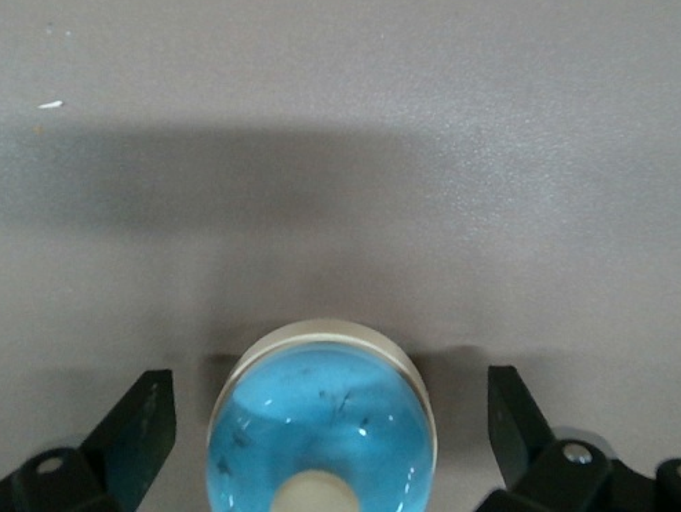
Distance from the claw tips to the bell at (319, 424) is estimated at 0.042 meters.
